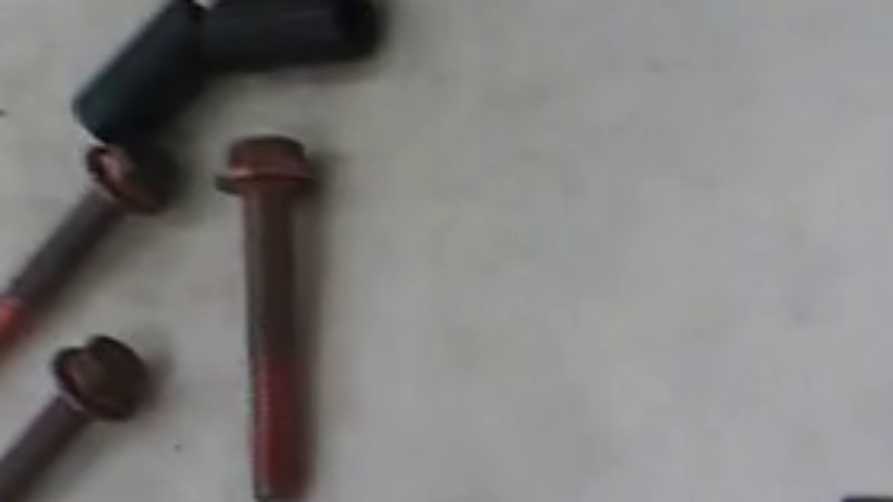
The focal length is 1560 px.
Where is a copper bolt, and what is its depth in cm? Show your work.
Location: (265, 163)
Opposite edges: (265, 138), (265, 500)
Size in the image = 500 - 138 = 362 px
True size ~ 7.2 cm
Distance from the camera = focal length * true size / size in the image = 1560 * 7.2 / 362 = 31.0 cm
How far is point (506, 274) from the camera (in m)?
0.30
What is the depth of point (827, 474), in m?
0.26
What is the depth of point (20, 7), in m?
0.38
